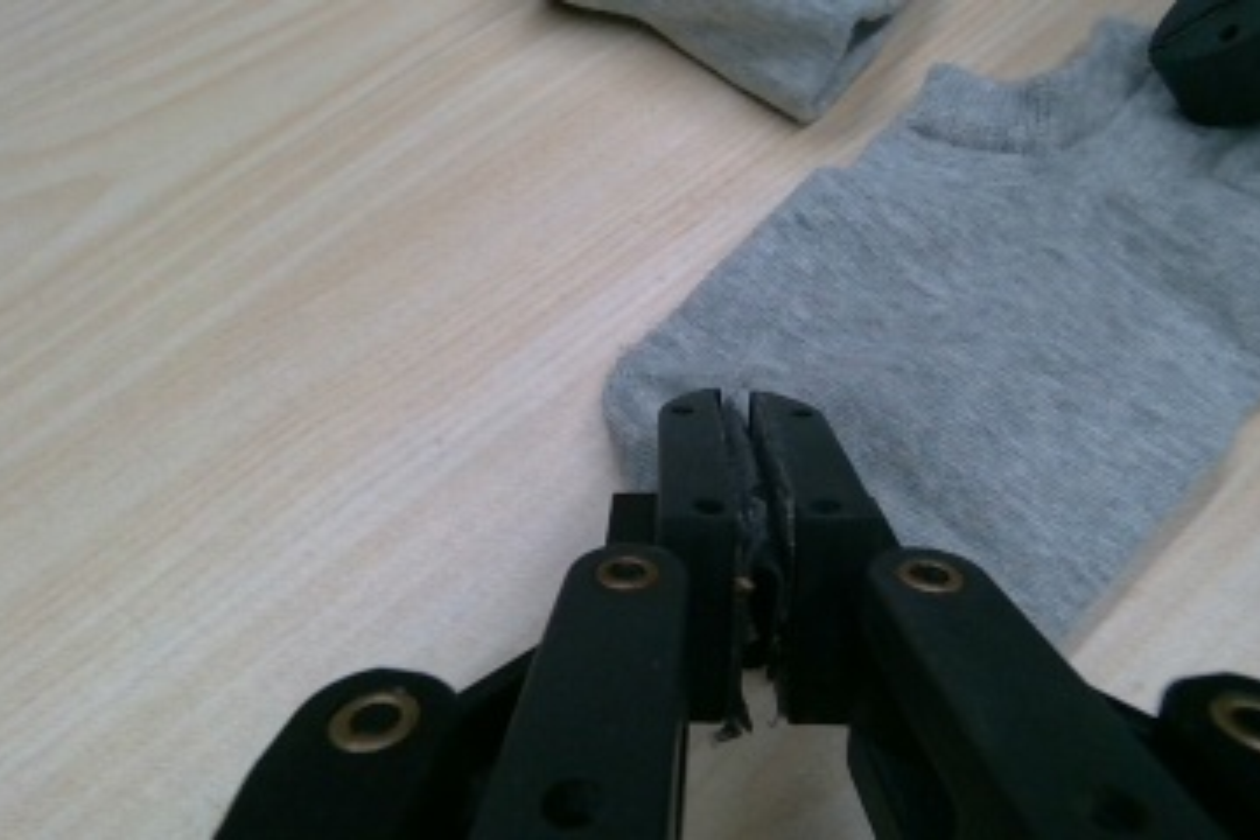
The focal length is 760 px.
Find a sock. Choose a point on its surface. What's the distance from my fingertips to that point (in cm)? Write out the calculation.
Where the fingertips would meet: pixel (737, 470), depth ~ 11.4 cm
Sock: pixel (1013, 330), depth ~ 12.9 cm
Forward = object depth - fingertip depth = 12.9 - 11.4 = 1.5 cm
Right of the fingertips ~ 4.8 cm
Down from the fingertips ~ -2.3 cm
Straight-line distance = sqrt(forward**2 + right**2 + down**2) = sqrt(1.5**2 + 4.8**2 + (-2.3)**2) = 5.5 cm
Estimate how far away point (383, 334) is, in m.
0.136
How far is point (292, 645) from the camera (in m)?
0.111
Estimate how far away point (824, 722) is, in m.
0.078
